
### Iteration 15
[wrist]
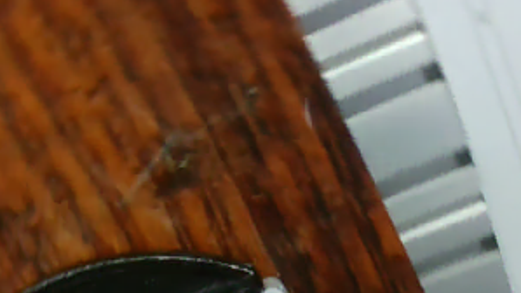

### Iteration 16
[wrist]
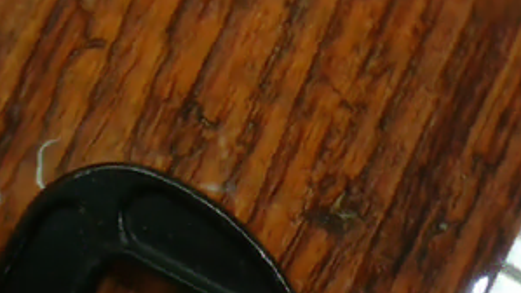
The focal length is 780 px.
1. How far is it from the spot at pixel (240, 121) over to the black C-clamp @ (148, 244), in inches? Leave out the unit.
2.7
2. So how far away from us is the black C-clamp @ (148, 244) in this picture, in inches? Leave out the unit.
13.4
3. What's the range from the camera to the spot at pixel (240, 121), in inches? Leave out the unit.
14.0
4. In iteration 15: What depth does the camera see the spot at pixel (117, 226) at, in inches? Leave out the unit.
13.6
